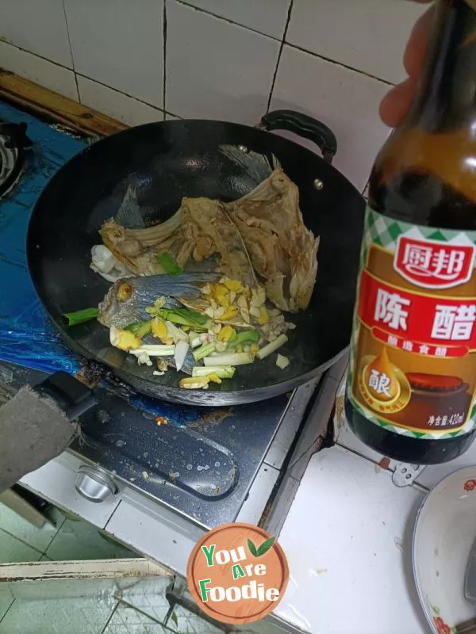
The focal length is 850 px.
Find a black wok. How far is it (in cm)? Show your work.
Pixel: (163, 192)
Opposite edges: (32, 218), (358, 258)
Span in the image = sqrt((358 - 32)**2 + (258 - 218)**2) = 328 px
Physical span ~ 35.9 cm
Depth = focal length * physical span / span in the image = 850 * 35.9 / 328 = 93.0 cm
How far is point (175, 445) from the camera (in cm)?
84.3
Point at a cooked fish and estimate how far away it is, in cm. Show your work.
Pixel: (278, 241)
Opposite edges: (261, 184), (299, 309)
Span in the image = sqrt((299 - 261)**2 + (309 - 184)**2) = 131 px
Physical span ~ 14.5 cm
Depth = focal length * physical span / span in the image = 850 * 14.5 / 131 = 94.1 cm
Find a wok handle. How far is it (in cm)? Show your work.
Pixel: (303, 129)
Opposite edges: (265, 114), (336, 145)
Span in the image = sqrt((336 - 265)**2 + (145 - 114)**2) = 77 px
Physical span ~ 8.3 cm
Depth = focal length * physical span / span in the image = 850 * 8.3 / 77 = 91.6 cm
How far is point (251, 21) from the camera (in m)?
0.89
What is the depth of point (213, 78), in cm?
96.5
